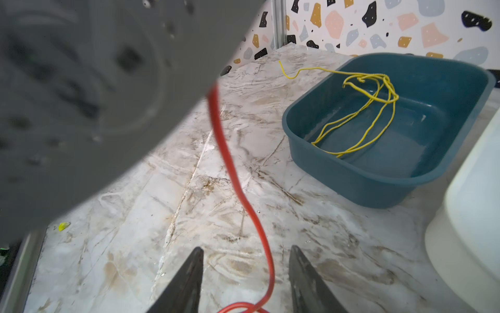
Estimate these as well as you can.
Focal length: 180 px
### How far in the gripper's pointing direction does the blue bin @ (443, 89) lie beyond the fingertips?
[1] 19.9 cm
[2] 2.9 cm
[3] 10.5 cm
[4] 5.5 cm
[1]

### does the gripper need to shift left to line up with the blue bin
[1] No
[2] Yes
[1]

### To point my fingers straight at the blue bin, up or down in my image?
[1] down
[2] up
[2]

